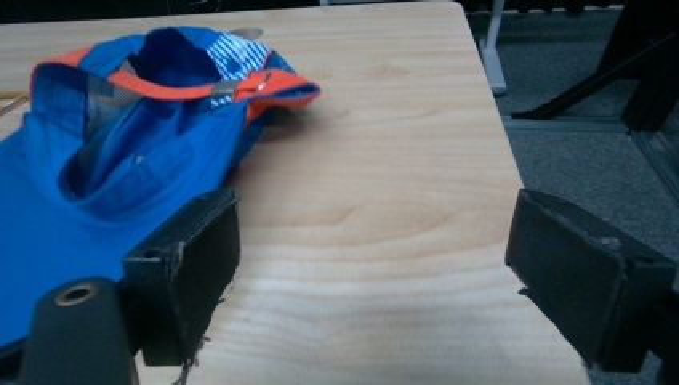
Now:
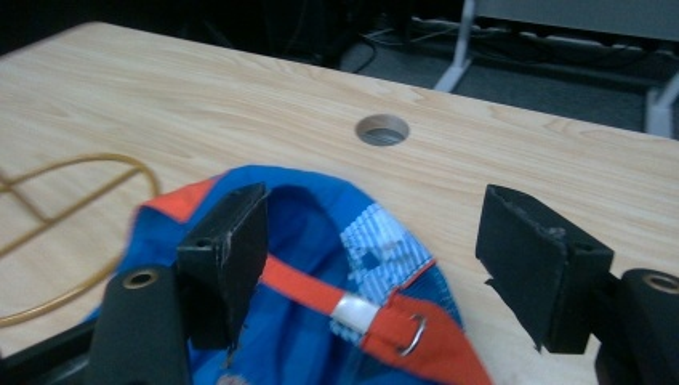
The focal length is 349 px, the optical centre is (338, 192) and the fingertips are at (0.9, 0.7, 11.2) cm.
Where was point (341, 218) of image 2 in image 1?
[205, 44]
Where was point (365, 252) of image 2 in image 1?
[228, 59]
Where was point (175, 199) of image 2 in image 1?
[76, 54]
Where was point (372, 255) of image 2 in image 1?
[233, 60]
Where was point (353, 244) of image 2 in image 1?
[216, 55]
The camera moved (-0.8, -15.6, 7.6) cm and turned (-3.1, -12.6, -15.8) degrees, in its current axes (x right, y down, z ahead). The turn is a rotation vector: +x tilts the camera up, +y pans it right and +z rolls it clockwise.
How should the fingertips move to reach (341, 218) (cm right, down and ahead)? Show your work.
In image 1: (205, 44)
Lens distortion: small
Without the rotation = (205, 44) rotated by (3.1, 12.6, 15.8) degrees = (330, 9)
Parallax in y = 9 - 218 = -209 px
Pixels from centre = 9 - 192 = -183 px
Depth = (focal length × move down - pixels from centre × move ahead) / parallax = (349 × (-15.6) - (-183) × 7.6) / (-209) = (-5444.4 - (-1390.8)) / (-209) = -4053.6 / (-209) = 19.4 cm
Right of the camera = (x - centre x) × depth / focal length = (341 - 338) × 19.4 / 349 = 0.2 cm
Down from the camera = (y - centre y) × depth / focal length = (218 - 192) × 19.4 / 349 = 1.4 cm
Offset = (right, down, depth) - fingertips = (0.2, 1.4, 19.4) - (0.9, 0.7, 11.2) = (-0.7, 0.7, 8.2) cm
If I closed now, would that point be between the fingertips? no
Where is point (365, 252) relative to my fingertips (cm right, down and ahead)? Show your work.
In image 1: (228, 59)
Lens distortion: small
Without the rotation = (228, 59) rotated by (3.1, 12.6, 15.8) degrees = (348, 27)
Parallax in y = 27 - 252 = -225 px
Pixels from centre = 27 - 192 = -165 px
Depth = (focal length × move down - pixels from centre × move ahead) / parallax = (349 × (-15.6) - (-165) × 7.6) / (-225) = (-5444.4 - (-1254)) / (-225) = -4190.4 / (-225) = 18.6 cm
Right of the camera = (x - centre x) × depth / focal length = (365 - 338) × 18.6 / 349 = 1.4 cm
Down from the camera = (y - centre y) × depth / focal length = (252 - 192) × 18.6 / 349 = 3.2 cm
Offset = (right, down, depth) - fingertips = (1.4, 3.2, 18.6) - (0.9, 0.7, 11.2) = (0.5, 2.5, 7.4) cm
If I closed now, would that point be between the fingertips? no
